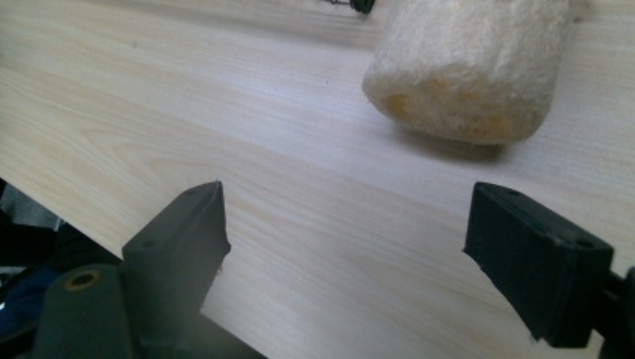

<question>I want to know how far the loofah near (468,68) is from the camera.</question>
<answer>0.096 meters</answer>
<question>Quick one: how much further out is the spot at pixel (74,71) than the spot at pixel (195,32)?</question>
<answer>0.051 meters</answer>
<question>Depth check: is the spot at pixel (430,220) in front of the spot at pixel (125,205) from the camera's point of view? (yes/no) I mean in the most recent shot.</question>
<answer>Yes</answer>
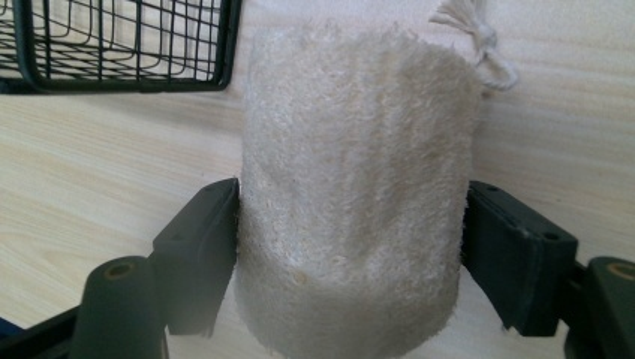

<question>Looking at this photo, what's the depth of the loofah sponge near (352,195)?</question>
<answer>0.067 meters</answer>
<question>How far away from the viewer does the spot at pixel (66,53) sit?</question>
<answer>0.157 meters</answer>
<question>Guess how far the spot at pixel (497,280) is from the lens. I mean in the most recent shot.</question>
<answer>0.078 meters</answer>
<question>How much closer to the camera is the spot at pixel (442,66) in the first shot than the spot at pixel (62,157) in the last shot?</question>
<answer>0.079 meters</answer>
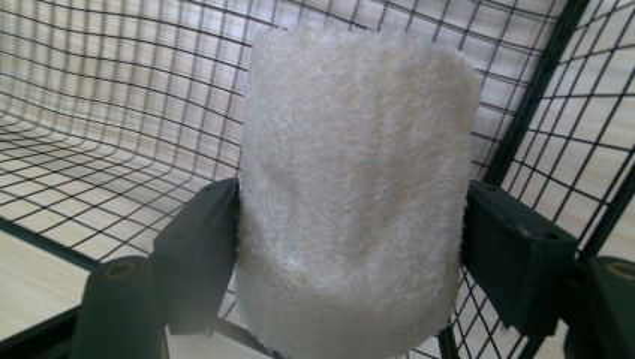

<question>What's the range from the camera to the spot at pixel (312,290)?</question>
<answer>0.072 meters</answer>
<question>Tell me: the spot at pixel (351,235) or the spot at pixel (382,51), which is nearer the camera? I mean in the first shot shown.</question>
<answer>The spot at pixel (382,51)</answer>
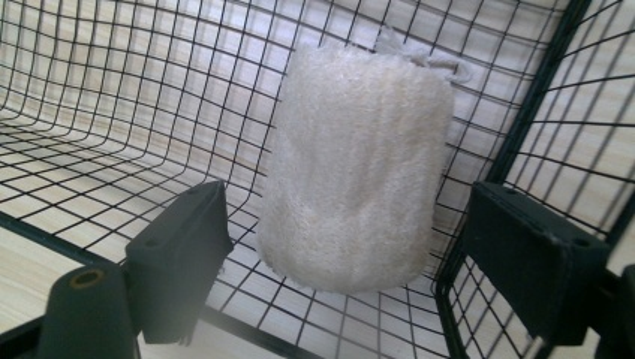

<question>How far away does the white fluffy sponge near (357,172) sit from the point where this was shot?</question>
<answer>0.099 meters</answer>
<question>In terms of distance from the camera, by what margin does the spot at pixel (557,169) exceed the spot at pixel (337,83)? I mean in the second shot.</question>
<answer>0.047 meters</answer>
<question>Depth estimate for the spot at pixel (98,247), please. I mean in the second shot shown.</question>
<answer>0.187 meters</answer>
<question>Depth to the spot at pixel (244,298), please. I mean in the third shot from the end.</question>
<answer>0.085 meters</answer>
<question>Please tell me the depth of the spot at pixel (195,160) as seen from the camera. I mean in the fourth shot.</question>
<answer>0.181 meters</answer>
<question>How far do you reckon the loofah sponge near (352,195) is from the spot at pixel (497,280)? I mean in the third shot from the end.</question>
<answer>0.043 meters</answer>
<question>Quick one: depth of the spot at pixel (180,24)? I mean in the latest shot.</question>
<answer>0.170 meters</answer>
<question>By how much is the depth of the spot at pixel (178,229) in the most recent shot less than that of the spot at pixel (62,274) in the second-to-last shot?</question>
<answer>0.170 meters</answer>
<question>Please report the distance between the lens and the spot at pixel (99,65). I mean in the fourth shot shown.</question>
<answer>0.185 meters</answer>
